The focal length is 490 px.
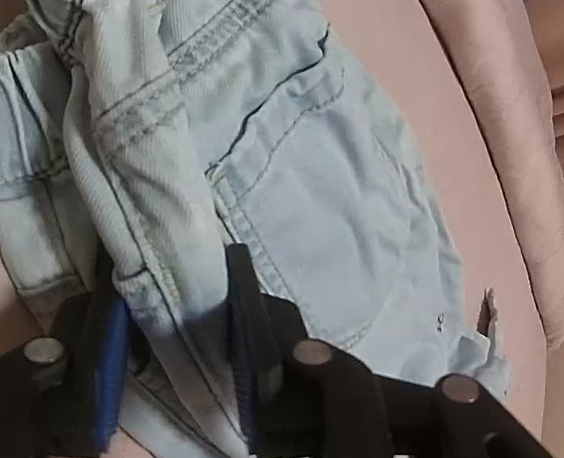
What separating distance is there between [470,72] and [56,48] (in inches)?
22.80

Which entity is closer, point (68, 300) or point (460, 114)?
point (68, 300)

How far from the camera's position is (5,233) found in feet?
0.370

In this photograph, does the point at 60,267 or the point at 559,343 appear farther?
the point at 559,343

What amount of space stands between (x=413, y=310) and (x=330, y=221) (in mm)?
110

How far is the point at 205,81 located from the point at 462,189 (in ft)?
1.318

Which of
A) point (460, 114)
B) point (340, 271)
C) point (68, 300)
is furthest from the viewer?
point (460, 114)

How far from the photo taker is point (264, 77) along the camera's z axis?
0.502 ft

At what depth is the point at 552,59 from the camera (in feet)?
4.210

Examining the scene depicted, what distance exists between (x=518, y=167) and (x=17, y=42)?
0.711 m

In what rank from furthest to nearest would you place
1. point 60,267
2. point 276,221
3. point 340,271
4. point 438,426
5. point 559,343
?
point 559,343, point 340,271, point 276,221, point 60,267, point 438,426

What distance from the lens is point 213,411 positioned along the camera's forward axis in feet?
0.407

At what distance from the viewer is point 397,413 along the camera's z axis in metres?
0.083

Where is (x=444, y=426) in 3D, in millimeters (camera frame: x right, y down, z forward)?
(28, 34, 75)

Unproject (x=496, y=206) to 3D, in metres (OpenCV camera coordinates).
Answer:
(0.301, -0.019, 0.640)

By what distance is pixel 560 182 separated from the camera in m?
0.754

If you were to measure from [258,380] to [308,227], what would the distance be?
0.313 ft

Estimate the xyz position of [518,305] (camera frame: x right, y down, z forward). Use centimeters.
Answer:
(36.4, 12.9, 68.6)

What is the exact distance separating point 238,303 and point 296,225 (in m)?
0.068

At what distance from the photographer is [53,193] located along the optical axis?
0.388ft

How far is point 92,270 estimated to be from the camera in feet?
0.399

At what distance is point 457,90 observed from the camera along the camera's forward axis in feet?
1.818

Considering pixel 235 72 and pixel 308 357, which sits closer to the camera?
pixel 308 357
